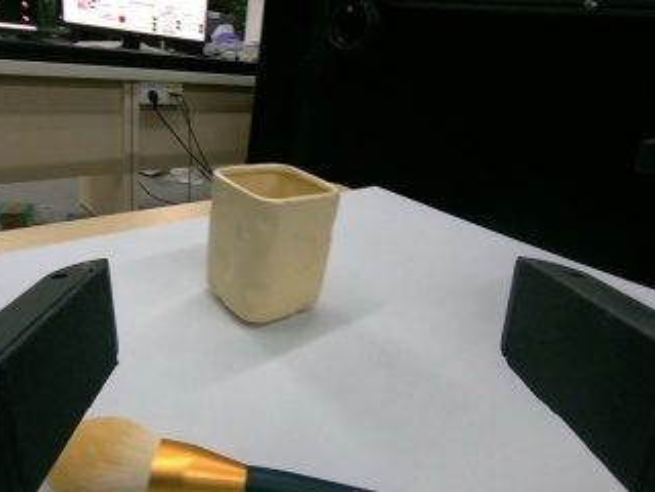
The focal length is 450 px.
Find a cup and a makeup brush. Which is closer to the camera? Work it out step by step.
Cup: pixel (275, 238), depth ≈ 31.6 cm
Makeup brush: pixel (115, 458), depth ≈ 21.2 cm
Compare the depths: 21.2 < 31.6
Answer: makeup brush
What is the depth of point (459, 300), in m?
0.45
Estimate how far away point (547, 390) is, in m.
0.08
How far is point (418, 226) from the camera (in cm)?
64.3
